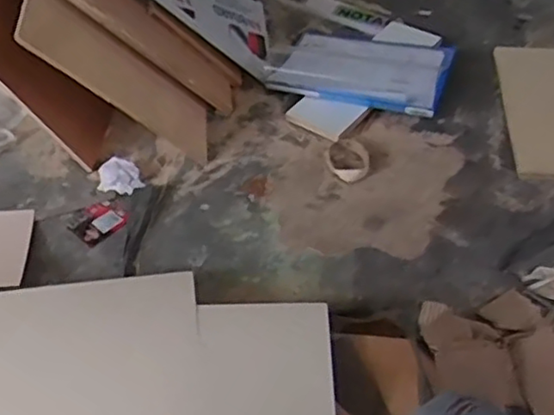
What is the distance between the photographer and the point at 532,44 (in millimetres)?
1386

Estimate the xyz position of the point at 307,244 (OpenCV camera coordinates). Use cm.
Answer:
(5.2, 6.3, 112.2)

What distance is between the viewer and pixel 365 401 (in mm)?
860

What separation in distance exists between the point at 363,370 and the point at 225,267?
32.2 cm

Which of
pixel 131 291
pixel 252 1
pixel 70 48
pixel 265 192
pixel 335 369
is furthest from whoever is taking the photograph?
pixel 252 1

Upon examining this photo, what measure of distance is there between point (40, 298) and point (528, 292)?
0.742m

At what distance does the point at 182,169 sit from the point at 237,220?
168mm

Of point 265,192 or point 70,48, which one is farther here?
point 265,192

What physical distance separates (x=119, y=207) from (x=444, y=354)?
2.025ft

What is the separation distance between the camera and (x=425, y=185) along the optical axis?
1192mm

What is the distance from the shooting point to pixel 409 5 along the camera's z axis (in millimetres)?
1582

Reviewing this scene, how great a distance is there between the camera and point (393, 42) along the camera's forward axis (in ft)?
4.627

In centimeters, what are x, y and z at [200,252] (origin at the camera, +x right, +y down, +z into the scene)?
(-13.0, 7.6, 112.0)

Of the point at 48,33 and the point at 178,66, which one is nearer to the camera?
the point at 48,33

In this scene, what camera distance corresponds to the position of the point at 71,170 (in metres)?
1.248

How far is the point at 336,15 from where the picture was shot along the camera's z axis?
1571 millimetres

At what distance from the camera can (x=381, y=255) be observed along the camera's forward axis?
3.602 ft

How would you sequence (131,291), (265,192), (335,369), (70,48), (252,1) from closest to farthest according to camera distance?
(335,369), (131,291), (70,48), (265,192), (252,1)

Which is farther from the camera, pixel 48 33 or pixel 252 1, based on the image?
pixel 252 1

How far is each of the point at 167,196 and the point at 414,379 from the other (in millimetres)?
566

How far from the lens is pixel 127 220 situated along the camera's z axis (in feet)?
3.783

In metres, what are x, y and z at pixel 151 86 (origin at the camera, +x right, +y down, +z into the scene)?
(-0.231, -0.224, 1.227)

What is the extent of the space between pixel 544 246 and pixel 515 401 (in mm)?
298
